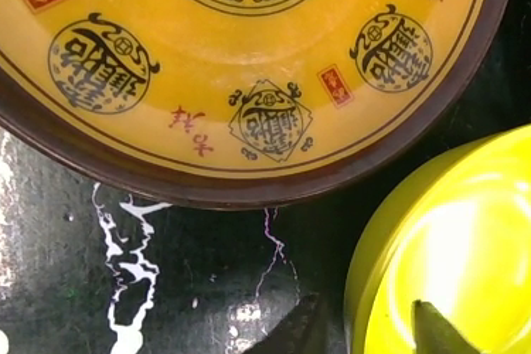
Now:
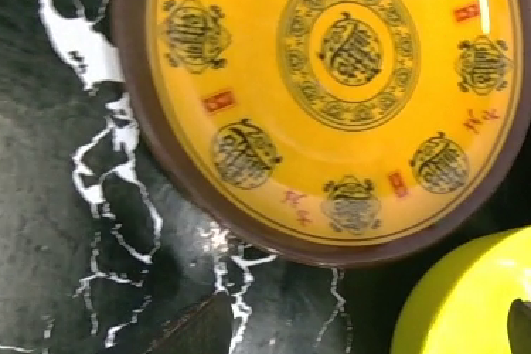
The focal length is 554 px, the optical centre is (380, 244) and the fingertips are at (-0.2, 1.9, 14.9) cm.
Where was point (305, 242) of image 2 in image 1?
[207, 180]
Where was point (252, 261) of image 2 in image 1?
[146, 208]
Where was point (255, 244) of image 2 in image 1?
[130, 190]
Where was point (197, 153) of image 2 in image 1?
[23, 69]
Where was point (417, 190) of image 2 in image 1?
[362, 91]
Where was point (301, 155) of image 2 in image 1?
[187, 58]
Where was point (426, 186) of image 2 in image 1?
[376, 84]
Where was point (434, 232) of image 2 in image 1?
[387, 147]
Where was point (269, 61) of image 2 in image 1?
out of view
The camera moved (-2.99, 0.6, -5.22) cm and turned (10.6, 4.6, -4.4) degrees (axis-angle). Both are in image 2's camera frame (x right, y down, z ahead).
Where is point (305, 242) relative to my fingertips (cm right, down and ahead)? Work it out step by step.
In image 1: (207, 180)
Lens distortion: small
Without the rotation = (207, 180) rotated by (-10.6, -4.6, 4.4) degrees = (160, 267)
Parallax in x = 160 - 305 = -145 px
Pixels from centre = 160 - 380 = -220 px
Depth = (focal length * move right - pixels from centre * move ahead) / parallax = (554 * (-2.99) - (-220) * (-5.22)) / (-145) = (-1656.46 - 1148.4) / (-145) = -2804.86 / (-145) = 19.3 cm
Right of the camera = (x - centre x) * depth / focal length = (305 - 380) * 19.3 / 554 = -2.6 cm
Down from the camera = (y - centre y) * depth / focal length = (242 - 244) * 19.3 / 554 = -0.1 cm
Offset = (right, down, depth) - fingertips = (-2.6, -0.1, 19.3) - (-0.2, 1.9, 14.9) = (-2.4, -2.0, 4.4) cm
Would the fingertips close on that exact spot? no
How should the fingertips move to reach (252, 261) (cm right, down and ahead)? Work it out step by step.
In image 1: (146, 208)
Lens distortion: small
Without the rotation = (146, 208) rotated by (-10.6, -4.6, 4.4) degrees = (91, 291)
Parallax in x = 91 - 252 = -161 px
Pixels from centre = 91 - 380 = -289 px
Depth = (focal length * move right - pixels from centre * move ahead) / parallax = (554 * (-2.99) - (-289) * (-5.22)) / (-161) = (-1656.46 - 1508.58) / (-161) = -3165.04 / (-161) = 19.7 cm
Right of the camera = (x - centre x) * depth / focal length = (252 - 380) * 19.7 / 554 = -4.6 cm
Down from the camera = (y - centre y) * depth / focal length = (261 - 244) * 19.7 / 554 = 0.6 cm
Offset = (right, down, depth) - fingertips = (-4.6, 0.6, 19.7) - (-0.2, 1.9, 14.9) = (-4.4, -1.3, 4.8) cm
Would the fingertips close on that exact spot? no
